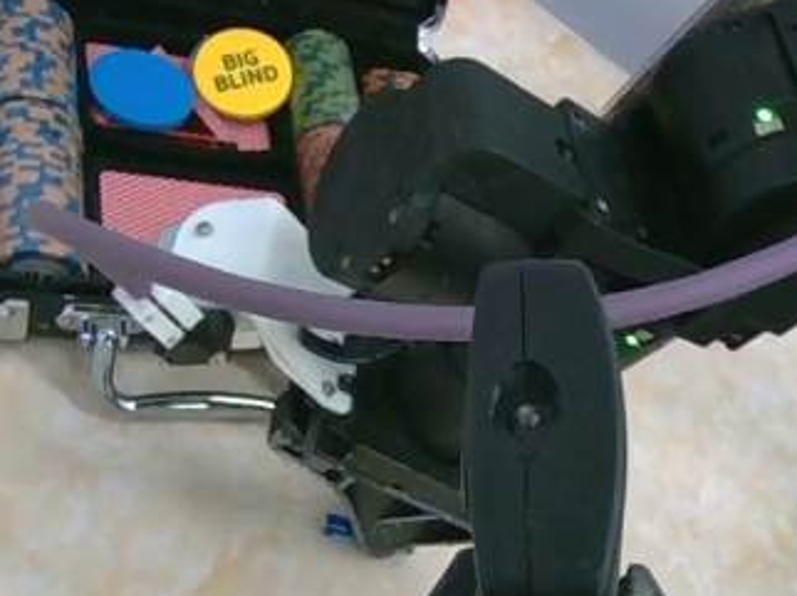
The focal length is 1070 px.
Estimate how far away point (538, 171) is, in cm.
27.8
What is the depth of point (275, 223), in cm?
35.7
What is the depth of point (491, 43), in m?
0.73
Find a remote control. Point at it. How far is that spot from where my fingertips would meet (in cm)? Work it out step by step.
Where the fingertips would meet: at (552, 589), depth ≈ 14.9 cm
Remote control: at (545, 453), depth ≈ 9.6 cm
Forward = object depth - fingertip depth = 9.6 - 14.9 = -5.3 cm
Right of the fingertips ≈ -0.1 cm
Down from the fingertips ≈ -1.9 cm
Straight-line distance = sqrt(forward^2 + right^2 + down^2) = sqrt((-5.3)^2 + (-0.1)^2 + (-1.9)^2) = 5.6 cm
